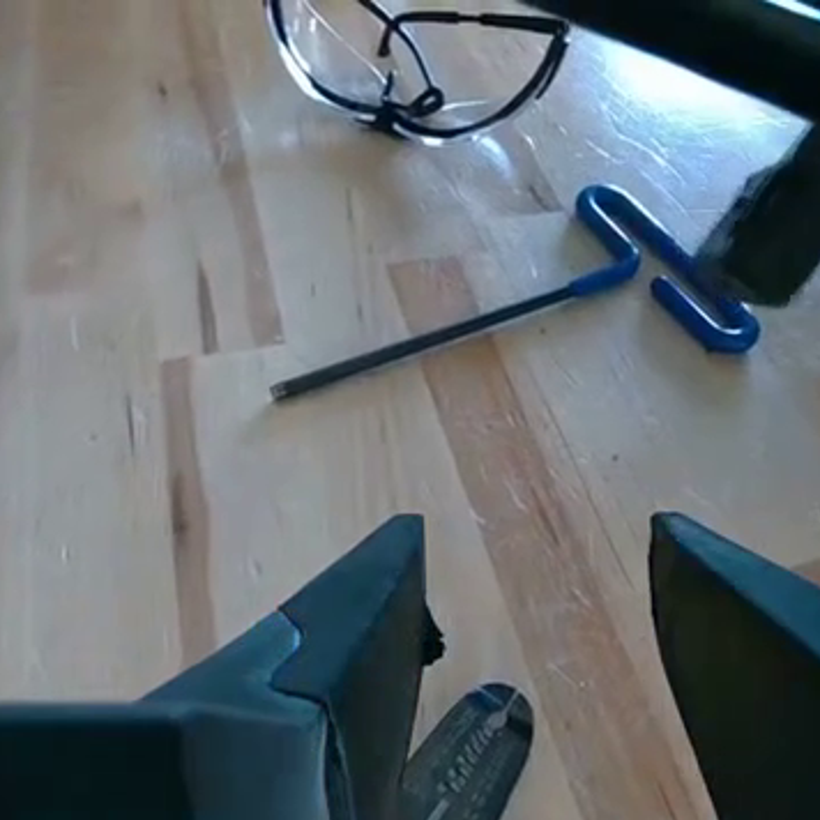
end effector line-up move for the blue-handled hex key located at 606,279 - Right 4 centimetres / up 0 centimetres.
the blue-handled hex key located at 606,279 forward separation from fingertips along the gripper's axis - 20 centimetres.
